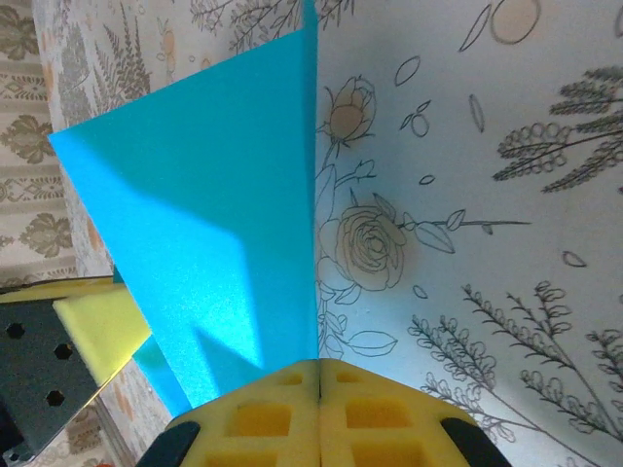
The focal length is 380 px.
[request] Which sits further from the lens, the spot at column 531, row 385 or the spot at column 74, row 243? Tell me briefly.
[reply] Probably the spot at column 74, row 243.
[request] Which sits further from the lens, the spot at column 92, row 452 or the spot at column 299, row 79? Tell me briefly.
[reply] Probably the spot at column 92, row 452.
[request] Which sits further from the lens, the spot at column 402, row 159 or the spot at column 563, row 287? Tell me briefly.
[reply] Probably the spot at column 402, row 159.
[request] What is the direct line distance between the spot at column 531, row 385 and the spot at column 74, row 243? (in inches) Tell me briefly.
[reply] Around 22.8 inches.
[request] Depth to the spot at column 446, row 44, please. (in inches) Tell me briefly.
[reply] It's 3.4 inches away.
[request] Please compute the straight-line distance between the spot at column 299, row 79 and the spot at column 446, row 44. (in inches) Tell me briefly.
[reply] 1.4 inches
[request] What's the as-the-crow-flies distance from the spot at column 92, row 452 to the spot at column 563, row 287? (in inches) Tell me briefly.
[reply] 31.6 inches or so.
